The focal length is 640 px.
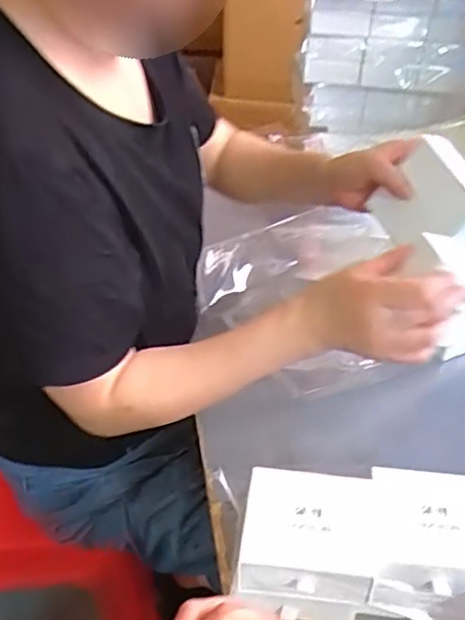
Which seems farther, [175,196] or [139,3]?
[175,196]

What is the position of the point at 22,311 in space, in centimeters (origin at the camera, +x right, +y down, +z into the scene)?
(-15.8, 0.3, 49.4)

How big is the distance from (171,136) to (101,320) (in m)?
0.204

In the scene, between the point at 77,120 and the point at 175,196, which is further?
the point at 175,196

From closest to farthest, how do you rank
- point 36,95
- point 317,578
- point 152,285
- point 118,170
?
1. point 317,578
2. point 36,95
3. point 118,170
4. point 152,285

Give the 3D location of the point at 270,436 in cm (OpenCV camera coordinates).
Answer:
(3.8, 12.8, 62.9)

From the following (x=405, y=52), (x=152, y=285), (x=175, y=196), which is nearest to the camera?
(x=152, y=285)

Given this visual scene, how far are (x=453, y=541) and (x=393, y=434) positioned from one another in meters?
0.198

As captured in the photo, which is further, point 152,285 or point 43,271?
point 152,285

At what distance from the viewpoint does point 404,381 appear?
68.1 cm

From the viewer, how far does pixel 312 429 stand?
630 mm

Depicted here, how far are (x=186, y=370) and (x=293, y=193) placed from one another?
12.41 inches

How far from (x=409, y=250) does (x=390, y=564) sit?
25.5 cm

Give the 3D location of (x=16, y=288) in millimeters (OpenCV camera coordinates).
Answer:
(-159, -14, 488)

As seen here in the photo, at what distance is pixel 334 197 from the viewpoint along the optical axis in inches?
28.08

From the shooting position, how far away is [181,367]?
553 millimetres

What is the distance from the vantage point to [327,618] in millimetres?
442

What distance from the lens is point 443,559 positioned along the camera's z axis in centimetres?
41.1

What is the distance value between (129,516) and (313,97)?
78.3cm

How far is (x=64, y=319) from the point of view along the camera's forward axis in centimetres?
50.3

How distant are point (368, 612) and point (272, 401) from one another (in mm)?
245

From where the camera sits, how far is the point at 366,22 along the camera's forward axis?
106.8cm

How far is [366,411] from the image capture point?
2.092ft
